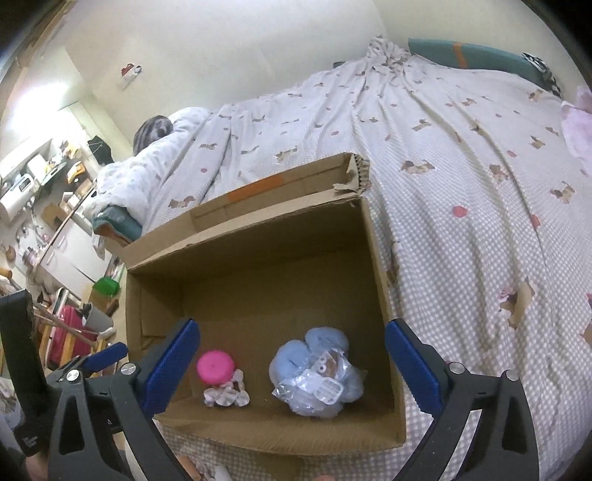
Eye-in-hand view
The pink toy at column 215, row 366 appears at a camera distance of 24cm.
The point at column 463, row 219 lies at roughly 23cm from the camera.
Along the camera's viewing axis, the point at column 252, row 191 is 35cm out.
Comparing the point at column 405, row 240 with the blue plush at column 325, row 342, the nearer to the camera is the blue plush at column 325, row 342.
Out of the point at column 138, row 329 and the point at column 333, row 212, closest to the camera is the point at column 333, row 212.
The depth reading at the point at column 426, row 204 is 28cm.
